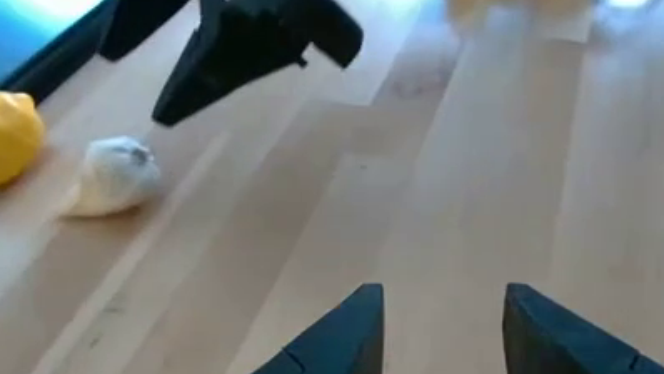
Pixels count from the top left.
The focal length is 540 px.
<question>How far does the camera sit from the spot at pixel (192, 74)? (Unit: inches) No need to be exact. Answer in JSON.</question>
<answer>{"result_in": 11}</answer>
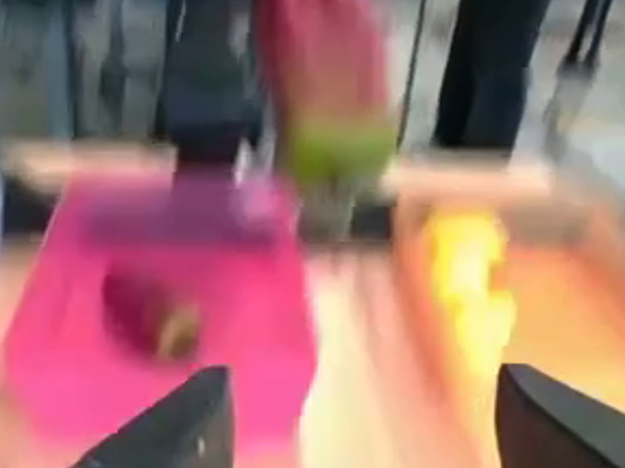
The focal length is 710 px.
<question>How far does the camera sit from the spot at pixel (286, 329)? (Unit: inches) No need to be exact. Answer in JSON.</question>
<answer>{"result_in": 20}</answer>
